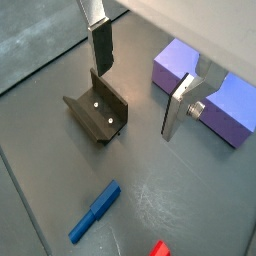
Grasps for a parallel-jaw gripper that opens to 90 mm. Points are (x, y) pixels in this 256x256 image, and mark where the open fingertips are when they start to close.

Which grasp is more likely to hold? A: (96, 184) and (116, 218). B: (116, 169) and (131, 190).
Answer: A

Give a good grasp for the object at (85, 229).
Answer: [[89, 200], [104, 225]]

